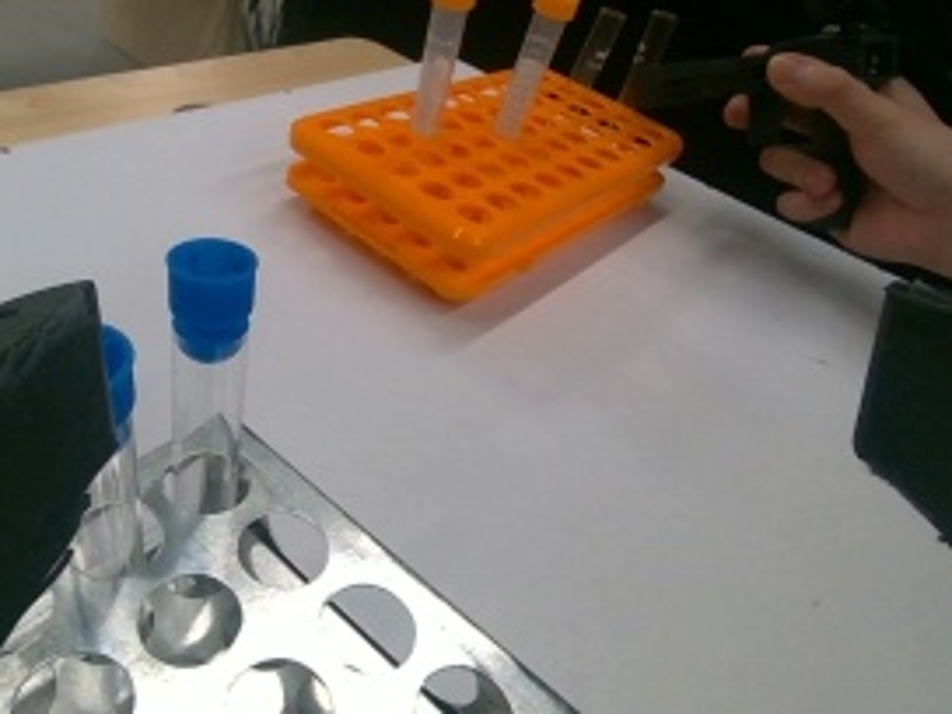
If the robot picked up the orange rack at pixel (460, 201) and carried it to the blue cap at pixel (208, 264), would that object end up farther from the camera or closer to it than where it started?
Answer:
closer
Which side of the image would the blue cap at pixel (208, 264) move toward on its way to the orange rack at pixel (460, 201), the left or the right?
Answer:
right
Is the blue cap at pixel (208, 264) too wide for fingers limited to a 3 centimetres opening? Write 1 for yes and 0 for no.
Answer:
0
